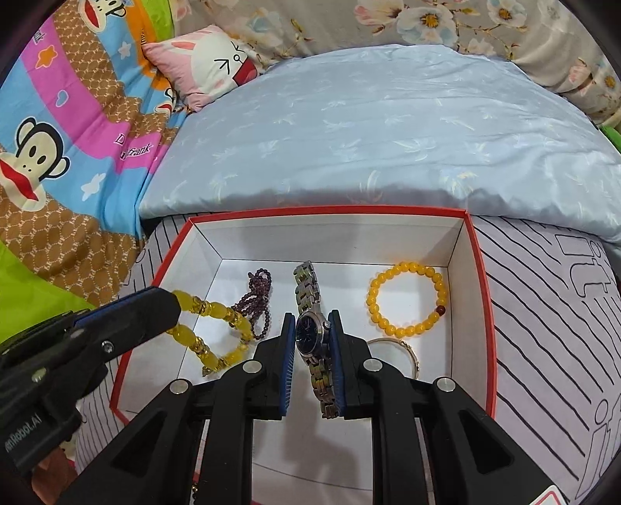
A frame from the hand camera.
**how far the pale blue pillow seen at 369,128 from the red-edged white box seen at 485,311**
It's about 0.26 m.

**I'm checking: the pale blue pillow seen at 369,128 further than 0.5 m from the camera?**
no

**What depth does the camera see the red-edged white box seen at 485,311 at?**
The depth is 0.10 m.

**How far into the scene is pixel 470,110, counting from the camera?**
The depth is 0.27 m.

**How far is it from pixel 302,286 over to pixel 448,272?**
They're about 0.12 m apart.

